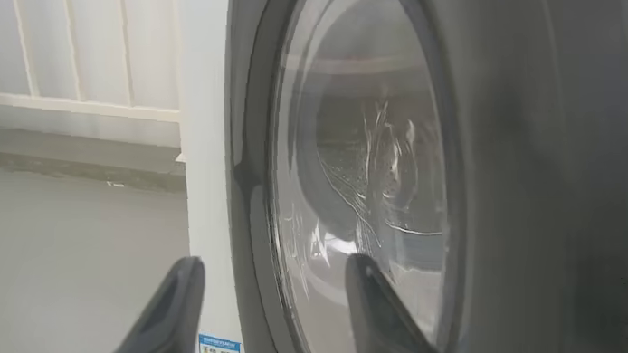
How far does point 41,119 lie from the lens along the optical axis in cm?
156.3

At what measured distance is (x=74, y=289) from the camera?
898 millimetres

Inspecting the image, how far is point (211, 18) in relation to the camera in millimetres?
449

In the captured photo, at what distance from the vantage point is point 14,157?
1435mm

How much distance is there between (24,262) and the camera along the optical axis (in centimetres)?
97.6

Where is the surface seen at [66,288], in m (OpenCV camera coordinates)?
(-0.534, 0.243, 0.902)

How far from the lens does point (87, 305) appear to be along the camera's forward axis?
0.851 m

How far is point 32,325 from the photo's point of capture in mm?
787

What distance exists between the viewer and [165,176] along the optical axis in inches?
53.16

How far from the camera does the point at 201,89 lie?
1.580 ft
